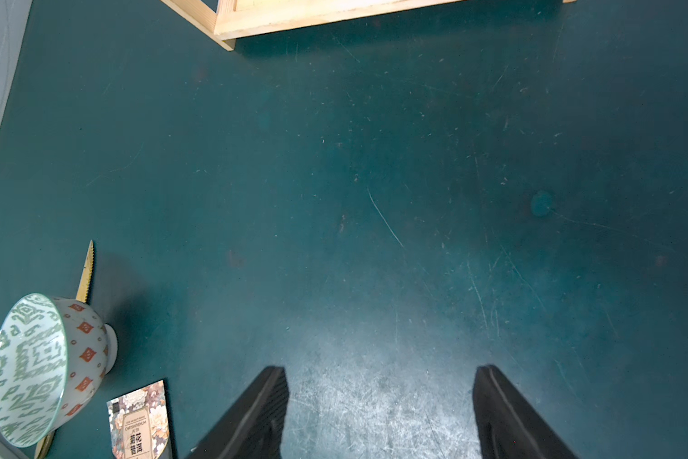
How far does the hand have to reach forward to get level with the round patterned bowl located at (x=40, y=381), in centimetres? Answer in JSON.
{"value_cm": 13.2}
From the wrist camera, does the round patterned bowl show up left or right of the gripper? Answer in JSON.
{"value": "left"}
